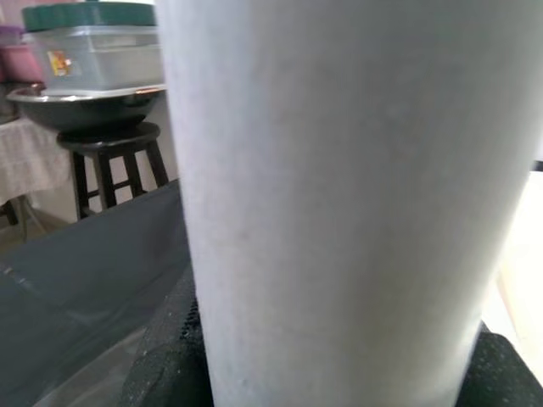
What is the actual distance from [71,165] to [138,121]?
243mm

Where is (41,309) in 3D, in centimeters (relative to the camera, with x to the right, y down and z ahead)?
(-19.6, 9.2, 29.6)

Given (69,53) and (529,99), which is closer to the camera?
(529,99)

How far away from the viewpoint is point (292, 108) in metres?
0.043

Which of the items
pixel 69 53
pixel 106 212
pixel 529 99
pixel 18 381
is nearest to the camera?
pixel 529 99

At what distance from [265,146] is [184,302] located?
0.129ft

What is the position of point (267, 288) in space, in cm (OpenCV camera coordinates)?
(0.0, 1.4, 5.5)

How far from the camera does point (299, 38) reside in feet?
0.132

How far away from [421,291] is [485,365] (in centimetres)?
2.5

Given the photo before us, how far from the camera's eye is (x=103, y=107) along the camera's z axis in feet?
2.892

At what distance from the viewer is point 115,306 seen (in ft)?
0.977

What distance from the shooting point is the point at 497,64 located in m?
0.041

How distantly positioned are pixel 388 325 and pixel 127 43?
38.91 inches

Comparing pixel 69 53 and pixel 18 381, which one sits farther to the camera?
pixel 69 53

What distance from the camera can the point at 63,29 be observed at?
2.699 feet

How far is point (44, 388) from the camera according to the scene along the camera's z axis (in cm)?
23.1

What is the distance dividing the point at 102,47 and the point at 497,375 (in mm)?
968

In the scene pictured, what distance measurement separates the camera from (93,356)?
252 millimetres

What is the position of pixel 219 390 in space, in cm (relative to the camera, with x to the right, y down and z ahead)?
(-1.0, 3.6, 6.5)

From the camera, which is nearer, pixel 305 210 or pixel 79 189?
pixel 305 210

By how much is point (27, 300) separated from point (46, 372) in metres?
0.094

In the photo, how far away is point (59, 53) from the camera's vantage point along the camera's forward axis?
868 mm

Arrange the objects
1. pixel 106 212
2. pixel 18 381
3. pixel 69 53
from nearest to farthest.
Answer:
1. pixel 18 381
2. pixel 106 212
3. pixel 69 53
